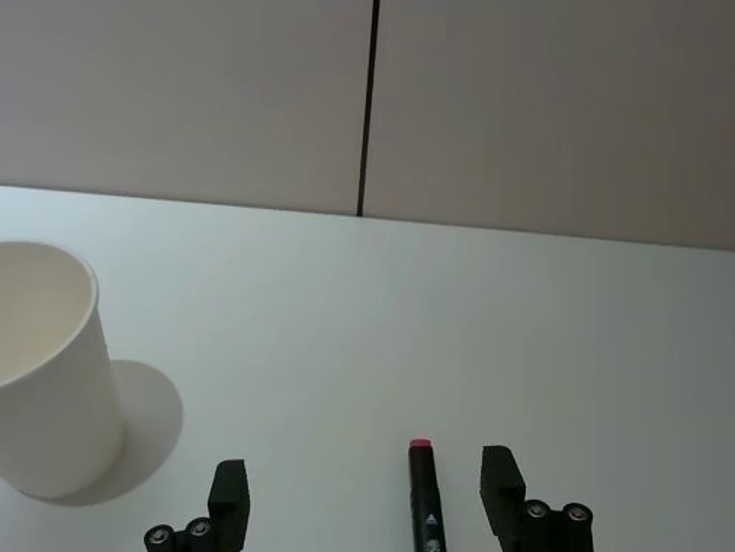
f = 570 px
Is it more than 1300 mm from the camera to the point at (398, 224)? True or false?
false

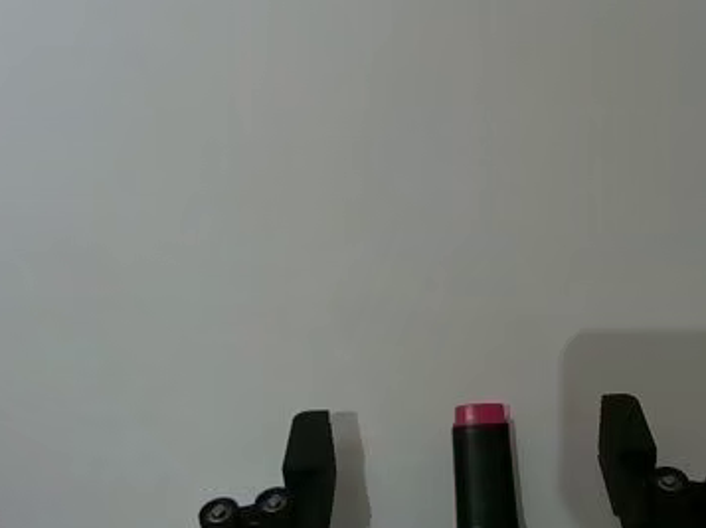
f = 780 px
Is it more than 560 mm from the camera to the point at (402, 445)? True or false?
false

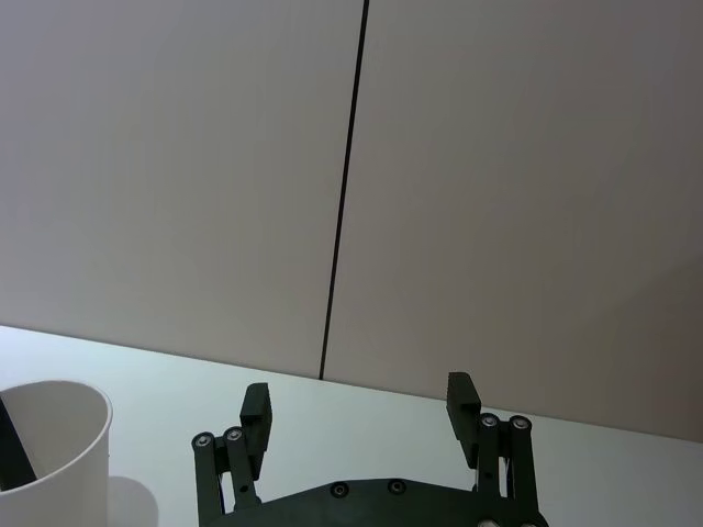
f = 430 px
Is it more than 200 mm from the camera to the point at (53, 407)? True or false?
true

